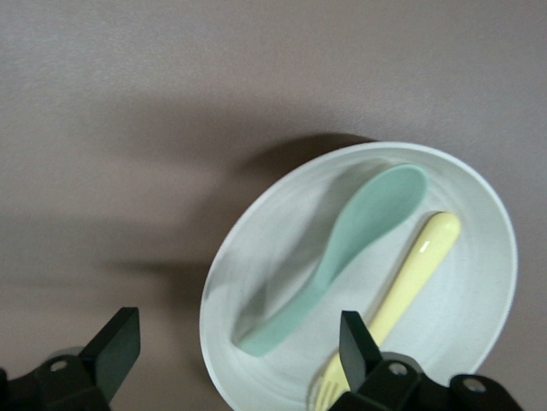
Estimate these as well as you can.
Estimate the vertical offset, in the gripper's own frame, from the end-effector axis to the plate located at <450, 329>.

The gripper should go 3.9cm down.

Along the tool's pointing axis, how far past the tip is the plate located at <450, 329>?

8.1cm ahead.

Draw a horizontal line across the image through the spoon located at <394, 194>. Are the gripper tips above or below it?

In the image, the gripper tips are below the spoon located at <394, 194>.

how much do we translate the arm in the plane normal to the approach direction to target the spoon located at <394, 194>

8.5cm to the right and 6.2cm up, roughly.

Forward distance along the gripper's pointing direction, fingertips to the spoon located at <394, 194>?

3.8cm forward.

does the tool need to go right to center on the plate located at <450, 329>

Yes.

